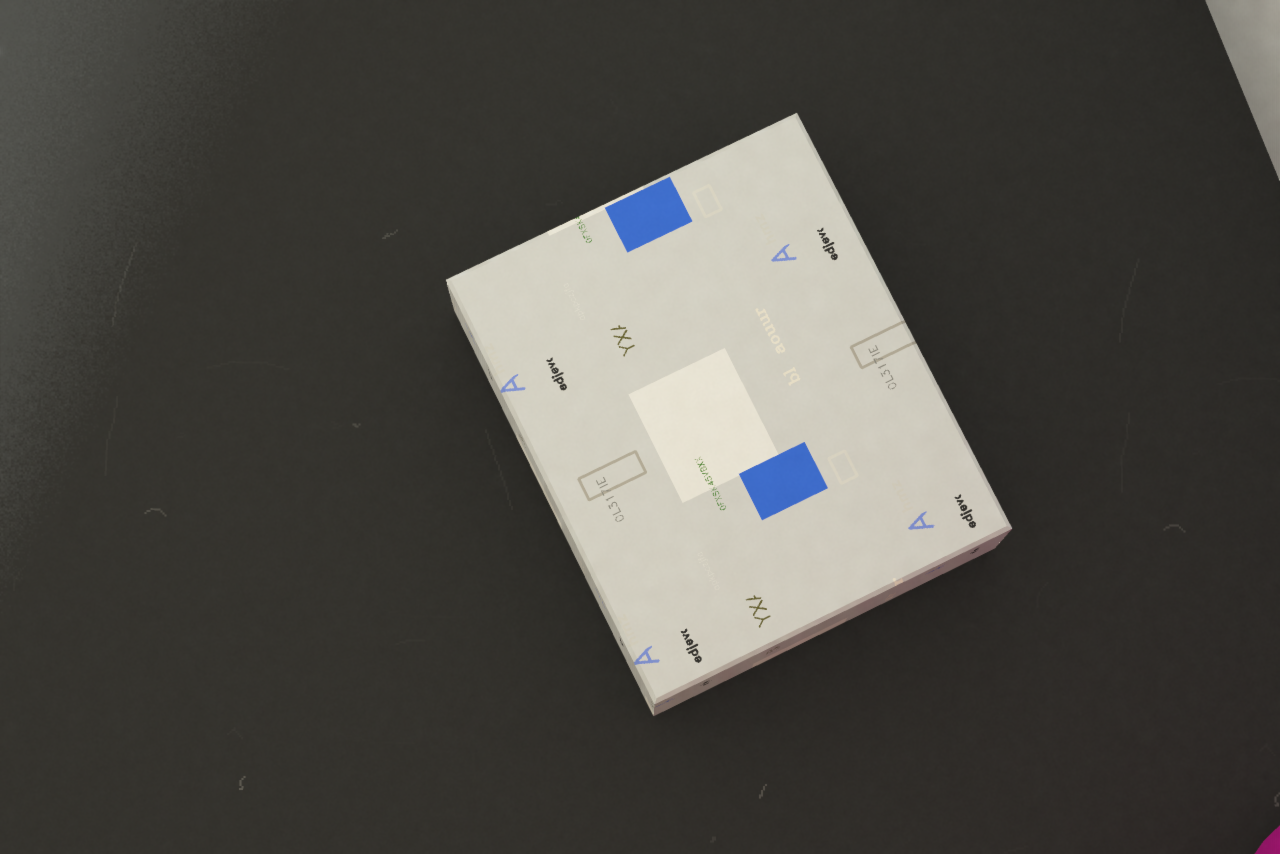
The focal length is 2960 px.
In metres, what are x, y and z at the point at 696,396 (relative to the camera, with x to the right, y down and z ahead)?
(0.010, -0.005, 0.534)

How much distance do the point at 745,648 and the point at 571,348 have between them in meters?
0.063

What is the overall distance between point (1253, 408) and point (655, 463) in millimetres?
118

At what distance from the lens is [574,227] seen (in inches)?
21.24

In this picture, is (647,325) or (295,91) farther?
(295,91)

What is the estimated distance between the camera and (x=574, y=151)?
1.872ft

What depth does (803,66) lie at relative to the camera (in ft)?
1.882

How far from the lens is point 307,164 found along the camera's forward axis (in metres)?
0.570

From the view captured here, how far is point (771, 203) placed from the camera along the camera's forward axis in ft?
1.773

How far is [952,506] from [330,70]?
0.149 m

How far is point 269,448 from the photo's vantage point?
560 mm

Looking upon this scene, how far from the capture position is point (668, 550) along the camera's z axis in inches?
20.83

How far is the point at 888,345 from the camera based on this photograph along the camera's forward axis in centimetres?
53.6

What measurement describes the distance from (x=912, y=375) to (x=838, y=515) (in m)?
0.029

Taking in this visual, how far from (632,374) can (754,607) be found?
4.7cm

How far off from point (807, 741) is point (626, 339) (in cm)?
8.3

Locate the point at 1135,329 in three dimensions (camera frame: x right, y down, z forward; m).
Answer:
(0.094, -0.019, 0.565)

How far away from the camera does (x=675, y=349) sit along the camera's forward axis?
535mm

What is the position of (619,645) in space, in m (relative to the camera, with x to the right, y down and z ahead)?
(-0.004, 0.041, 0.550)

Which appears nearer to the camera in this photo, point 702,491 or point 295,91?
point 702,491

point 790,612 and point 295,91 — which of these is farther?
point 295,91
